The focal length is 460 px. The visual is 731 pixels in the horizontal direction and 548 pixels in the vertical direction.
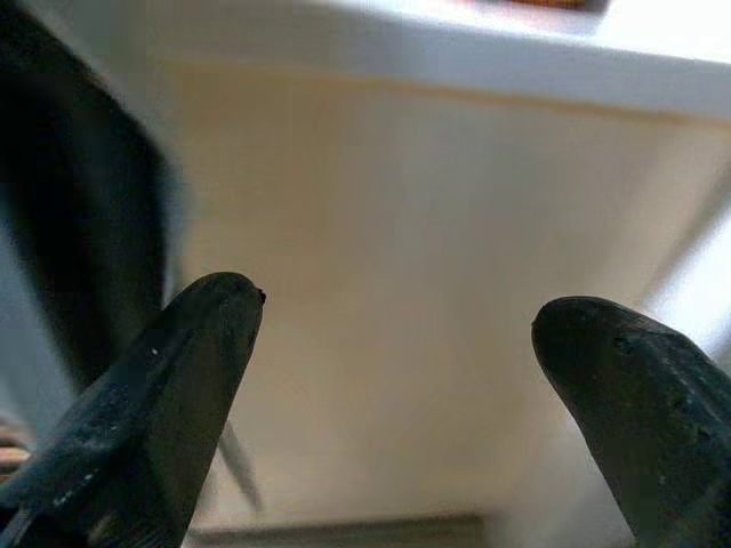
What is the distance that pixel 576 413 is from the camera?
90mm

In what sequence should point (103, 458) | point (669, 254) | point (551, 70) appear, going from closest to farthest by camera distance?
point (103, 458), point (551, 70), point (669, 254)

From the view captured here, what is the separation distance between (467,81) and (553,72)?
4.6cm

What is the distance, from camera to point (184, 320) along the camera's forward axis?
7.5 cm

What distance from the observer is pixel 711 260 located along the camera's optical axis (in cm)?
34.4

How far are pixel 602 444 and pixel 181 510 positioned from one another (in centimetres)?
7.0

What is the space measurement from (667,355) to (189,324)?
2.87 inches

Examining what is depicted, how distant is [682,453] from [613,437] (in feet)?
0.052

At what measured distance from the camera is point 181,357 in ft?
0.220

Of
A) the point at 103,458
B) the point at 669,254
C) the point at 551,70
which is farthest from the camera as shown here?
the point at 669,254

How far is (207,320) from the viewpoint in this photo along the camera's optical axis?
0.077 metres

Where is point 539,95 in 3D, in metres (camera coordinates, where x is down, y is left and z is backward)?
(-0.095, -0.095, -0.252)

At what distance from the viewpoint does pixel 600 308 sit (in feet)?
0.274

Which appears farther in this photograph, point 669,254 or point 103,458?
point 669,254

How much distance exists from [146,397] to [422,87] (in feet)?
0.725

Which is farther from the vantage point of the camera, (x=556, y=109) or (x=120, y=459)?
(x=556, y=109)

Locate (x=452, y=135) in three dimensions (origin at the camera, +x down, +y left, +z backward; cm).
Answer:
(-7.6, -4.9, -26.2)

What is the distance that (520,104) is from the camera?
254 mm

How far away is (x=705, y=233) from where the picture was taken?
0.330 m

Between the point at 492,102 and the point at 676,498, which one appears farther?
the point at 492,102

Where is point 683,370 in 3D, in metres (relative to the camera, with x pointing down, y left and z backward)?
(0.014, -0.044, -0.065)

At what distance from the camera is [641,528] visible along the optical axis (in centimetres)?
7.0

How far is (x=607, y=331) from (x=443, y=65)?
196 mm
